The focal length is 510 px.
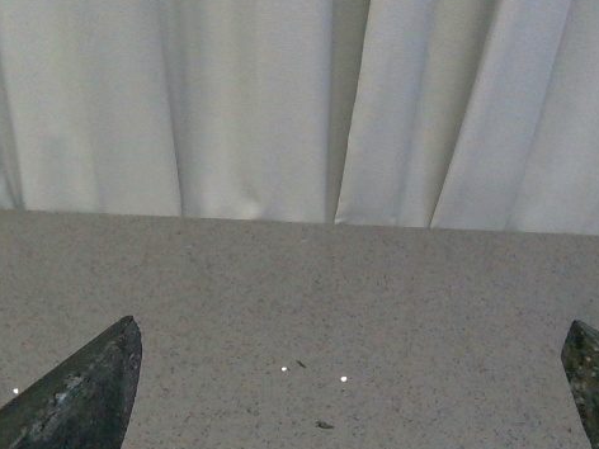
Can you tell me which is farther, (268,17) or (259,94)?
(259,94)

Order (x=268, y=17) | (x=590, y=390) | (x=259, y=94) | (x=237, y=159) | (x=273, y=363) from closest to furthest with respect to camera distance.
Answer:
(x=590, y=390), (x=273, y=363), (x=268, y=17), (x=259, y=94), (x=237, y=159)

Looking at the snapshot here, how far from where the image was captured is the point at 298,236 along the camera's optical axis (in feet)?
2.065

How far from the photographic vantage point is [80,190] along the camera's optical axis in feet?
2.093

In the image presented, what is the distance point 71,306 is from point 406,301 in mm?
342

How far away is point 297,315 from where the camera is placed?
506mm

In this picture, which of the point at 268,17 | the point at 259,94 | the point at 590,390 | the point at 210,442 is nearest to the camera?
the point at 590,390

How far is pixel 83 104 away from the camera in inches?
22.84

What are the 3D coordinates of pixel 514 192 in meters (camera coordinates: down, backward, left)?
(-0.040, -0.633, -0.269)

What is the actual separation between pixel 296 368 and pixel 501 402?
179 millimetres

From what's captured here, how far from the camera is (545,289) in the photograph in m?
0.565

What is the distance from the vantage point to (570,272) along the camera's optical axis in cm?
59.7

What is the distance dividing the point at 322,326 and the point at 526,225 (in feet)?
1.127

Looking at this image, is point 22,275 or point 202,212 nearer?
point 22,275

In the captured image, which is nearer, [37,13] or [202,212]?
[37,13]

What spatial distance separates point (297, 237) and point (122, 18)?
1.012 ft

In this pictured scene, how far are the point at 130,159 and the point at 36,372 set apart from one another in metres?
0.276

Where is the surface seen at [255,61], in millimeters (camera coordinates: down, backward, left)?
(-177, -557, 48)

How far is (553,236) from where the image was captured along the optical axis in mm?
663

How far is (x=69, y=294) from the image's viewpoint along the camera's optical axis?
0.515m

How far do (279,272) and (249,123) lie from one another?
178 millimetres

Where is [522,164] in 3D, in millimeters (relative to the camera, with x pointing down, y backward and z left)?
(-73, -611, -269)

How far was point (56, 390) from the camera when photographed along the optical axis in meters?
0.074
